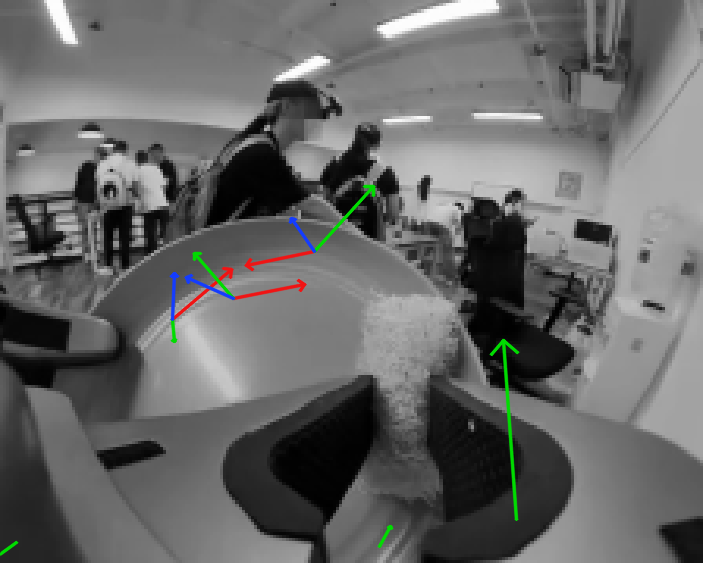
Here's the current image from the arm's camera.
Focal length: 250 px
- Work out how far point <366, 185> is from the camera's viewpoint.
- Seen from the camera, point <366, 185> lies at a depth of 1.24 m.
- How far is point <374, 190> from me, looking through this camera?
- In this image, the depth of point <374, 190> is roughly 1.28 m.
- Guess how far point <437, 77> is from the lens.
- The image puts point <437, 77> at a depth of 3.38 m.
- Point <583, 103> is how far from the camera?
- The estimated depth of point <583, 103> from the camera is 1.78 m.
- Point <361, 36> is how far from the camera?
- Measured from the camera, point <361, 36> is 2.71 m away.
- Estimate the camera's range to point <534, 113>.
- From where the picture was taken, point <534, 113> is about 2.73 m away.
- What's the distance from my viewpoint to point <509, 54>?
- Seen from the camera, point <509, 54> lies at a depth of 2.13 m.
